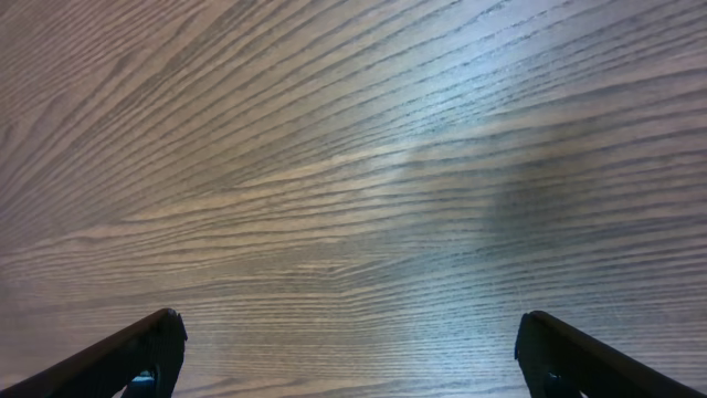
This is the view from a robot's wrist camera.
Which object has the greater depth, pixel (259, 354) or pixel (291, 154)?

Pixel (259, 354)

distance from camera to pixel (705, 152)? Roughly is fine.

16 centimetres

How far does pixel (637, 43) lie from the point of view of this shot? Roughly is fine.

16 centimetres

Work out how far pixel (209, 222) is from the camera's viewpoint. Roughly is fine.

29 centimetres

